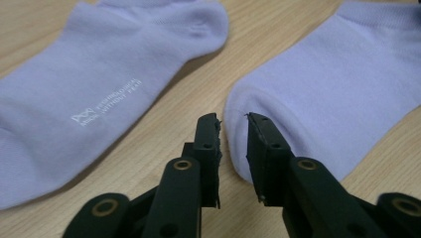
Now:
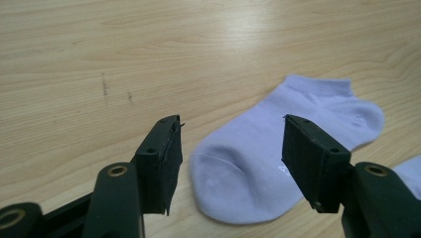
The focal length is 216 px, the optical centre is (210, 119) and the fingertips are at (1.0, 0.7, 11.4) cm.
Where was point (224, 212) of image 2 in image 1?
out of view
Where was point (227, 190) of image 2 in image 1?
out of view
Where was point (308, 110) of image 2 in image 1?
[125, 30]
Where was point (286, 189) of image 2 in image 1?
[73, 146]
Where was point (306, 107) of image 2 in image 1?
[122, 27]
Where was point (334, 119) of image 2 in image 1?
[163, 34]
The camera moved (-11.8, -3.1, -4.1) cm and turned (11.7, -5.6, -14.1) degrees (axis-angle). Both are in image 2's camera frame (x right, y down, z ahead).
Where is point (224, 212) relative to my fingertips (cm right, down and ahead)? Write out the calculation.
Same point in image 1: out of view, so can't triangulate
Depth ≈ 14.7 cm
Right of the camera = (x - centre x) × depth / focal length = (224 - 210) × 14.7 / 216 = 1.0 cm
Down from the camera = (y - centre y) × depth / focal length = (212 - 119) × 14.7 / 216 = 6.3 cm
From the fingertips = (right, down, depth) - fingertips = (1.0, 6.3, 14.7) - (1.0, 0.7, 11.4) = (0.0, 5.6, 3.3) cm
Is that point where the fingertips would close? no
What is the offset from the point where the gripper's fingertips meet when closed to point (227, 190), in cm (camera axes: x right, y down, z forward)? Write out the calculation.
Same point in image 1: out of view, so can't triangulate
Depth ≈ 15.2 cm
Right of the camera = (x - centre x) × depth / focal length = (227 - 210) × 15.2 / 216 = 1.2 cm
Down from the camera = (y - centre y) × depth / focal length = (190 - 119) × 15.2 / 216 = 5.0 cm
From the fingertips = (right, down, depth) - fingertips = (1.2, 5.0, 15.2) - (1.0, 0.7, 11.4) = (0.2, 4.3, 3.8) cm
Is that point where the fingertips would close? no
